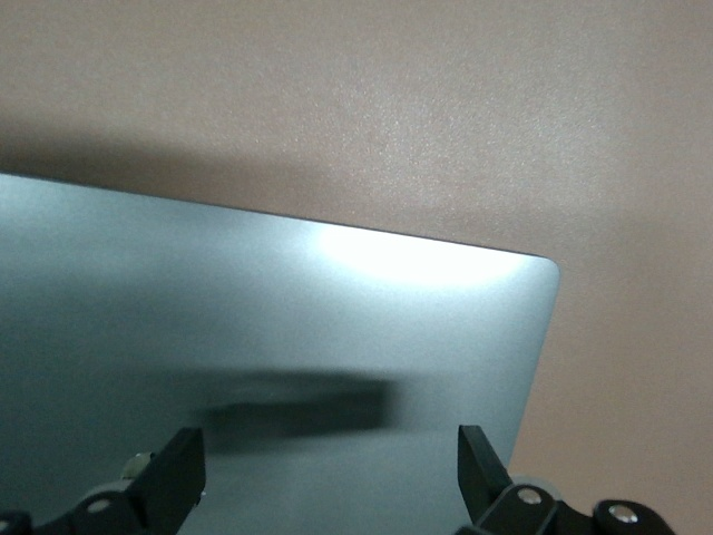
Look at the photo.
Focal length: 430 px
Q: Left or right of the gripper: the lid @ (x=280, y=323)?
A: Looks like left.
